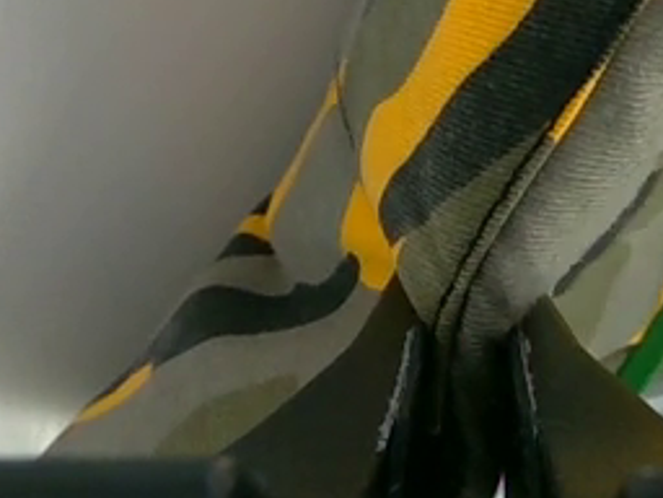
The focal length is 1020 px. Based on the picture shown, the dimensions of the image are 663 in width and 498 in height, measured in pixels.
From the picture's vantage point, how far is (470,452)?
0.121m

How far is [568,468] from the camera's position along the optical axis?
76mm

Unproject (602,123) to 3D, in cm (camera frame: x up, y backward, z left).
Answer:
(1.4, -10.8, -3.0)

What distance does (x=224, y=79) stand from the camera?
0.241 m

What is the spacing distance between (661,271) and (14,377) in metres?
0.204

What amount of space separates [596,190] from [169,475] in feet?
0.278

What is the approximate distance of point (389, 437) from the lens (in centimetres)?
8.7

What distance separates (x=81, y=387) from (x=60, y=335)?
0.020 meters

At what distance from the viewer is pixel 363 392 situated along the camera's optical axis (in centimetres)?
9.6

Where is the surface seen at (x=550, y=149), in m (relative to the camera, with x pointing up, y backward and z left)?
(0.011, -0.110, -0.024)

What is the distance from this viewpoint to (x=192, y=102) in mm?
240

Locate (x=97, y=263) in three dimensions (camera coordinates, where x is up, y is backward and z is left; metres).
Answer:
(-0.003, -0.254, 0.055)

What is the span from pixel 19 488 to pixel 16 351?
0.233 m

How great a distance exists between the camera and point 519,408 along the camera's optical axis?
9.8 cm

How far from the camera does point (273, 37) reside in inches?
9.46

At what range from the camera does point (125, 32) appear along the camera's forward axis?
0.726ft
